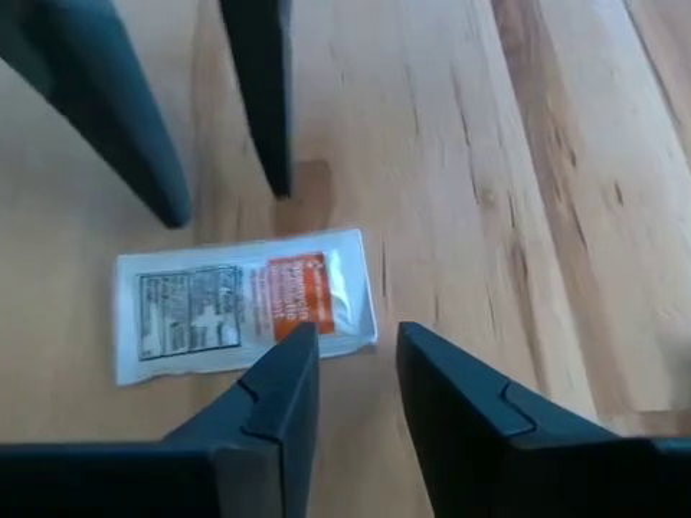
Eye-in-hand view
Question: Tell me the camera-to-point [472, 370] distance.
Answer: around 8.0 centimeters

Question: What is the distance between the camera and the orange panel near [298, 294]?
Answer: around 12.1 centimeters

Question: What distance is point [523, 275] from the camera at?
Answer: around 12.7 centimeters

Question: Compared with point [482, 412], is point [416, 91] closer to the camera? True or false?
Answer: false

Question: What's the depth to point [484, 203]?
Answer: around 13.3 centimeters

